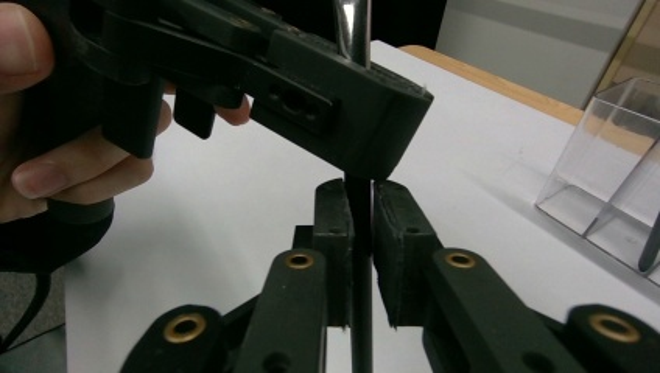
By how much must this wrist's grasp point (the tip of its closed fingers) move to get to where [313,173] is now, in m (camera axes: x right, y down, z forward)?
(-0.024, -0.019, 0.207)

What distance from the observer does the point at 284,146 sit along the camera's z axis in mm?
353

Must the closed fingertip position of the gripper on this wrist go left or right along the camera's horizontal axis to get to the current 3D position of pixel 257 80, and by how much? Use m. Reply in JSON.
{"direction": "left", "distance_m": 0.027}

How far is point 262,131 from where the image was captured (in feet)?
1.233

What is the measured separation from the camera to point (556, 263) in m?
0.241

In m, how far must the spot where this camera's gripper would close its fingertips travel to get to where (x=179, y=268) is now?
0.177

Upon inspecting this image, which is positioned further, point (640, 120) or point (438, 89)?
point (438, 89)

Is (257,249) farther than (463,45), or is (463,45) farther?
(463,45)

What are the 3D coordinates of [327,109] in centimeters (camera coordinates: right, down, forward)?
(0.0, -2.1, 9.1)

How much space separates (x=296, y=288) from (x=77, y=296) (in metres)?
0.232

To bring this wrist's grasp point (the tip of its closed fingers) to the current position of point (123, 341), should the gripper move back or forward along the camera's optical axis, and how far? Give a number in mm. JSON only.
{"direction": "forward", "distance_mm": 86}

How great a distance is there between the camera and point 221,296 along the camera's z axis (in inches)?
8.69

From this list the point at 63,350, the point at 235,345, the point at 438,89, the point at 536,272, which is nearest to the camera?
the point at 235,345

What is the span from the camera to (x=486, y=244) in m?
0.254

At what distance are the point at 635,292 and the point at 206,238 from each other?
0.301 metres

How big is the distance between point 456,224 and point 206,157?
242 mm

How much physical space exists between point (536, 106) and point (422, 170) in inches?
10.30

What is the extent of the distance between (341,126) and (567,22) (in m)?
1.534

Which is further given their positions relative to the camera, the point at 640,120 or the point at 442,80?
the point at 442,80

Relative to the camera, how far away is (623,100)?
244mm

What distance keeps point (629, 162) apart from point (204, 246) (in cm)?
29.4

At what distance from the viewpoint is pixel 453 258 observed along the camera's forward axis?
0.070 metres

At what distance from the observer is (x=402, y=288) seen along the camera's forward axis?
77mm

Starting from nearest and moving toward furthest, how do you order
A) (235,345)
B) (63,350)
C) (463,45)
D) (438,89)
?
(235,345)
(63,350)
(438,89)
(463,45)

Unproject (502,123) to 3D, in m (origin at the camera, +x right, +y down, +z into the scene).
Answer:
(0.201, -0.073, 0.392)

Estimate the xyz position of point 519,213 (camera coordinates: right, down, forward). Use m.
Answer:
(0.158, 0.023, 0.280)

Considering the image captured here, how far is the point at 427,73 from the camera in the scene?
50.0 centimetres
